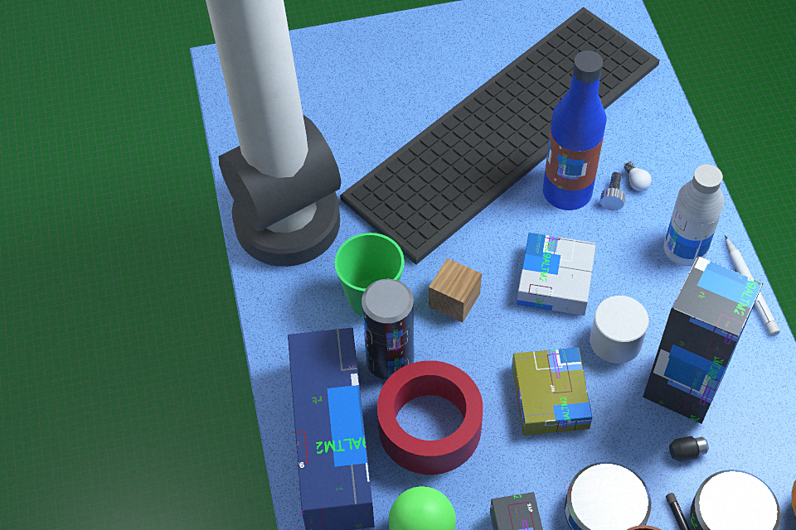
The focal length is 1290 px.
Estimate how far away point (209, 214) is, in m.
2.490
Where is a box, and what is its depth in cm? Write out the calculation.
Pixel: (701, 338)
Edge pixels: (665, 325), (732, 353)
Apparent size = sqrt((732 - 665)^2 + (353 - 325)^2) = 73 px
Actual size ≈ 6.8 cm
Distance from the camera = focal length * actual size / apparent size = 1290 * 6.8 / 73 = 120.2 cm
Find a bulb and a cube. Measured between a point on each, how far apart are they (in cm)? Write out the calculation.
Bulb: at (638, 177), depth ≈ 152.8 cm
Cube: at (454, 290), depth ≈ 142.5 cm
Gap in the image plane ≈ 25.8 cm
Depth gap = 152.8 - 142.5 = 10.3 cm
Total distance = sqrt(gap in the image plane^2 + depth gap^2) = sqrt(25.8^2 + 10.3^2) = 27.8 cm
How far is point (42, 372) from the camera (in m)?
2.310
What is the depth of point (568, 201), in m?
1.519
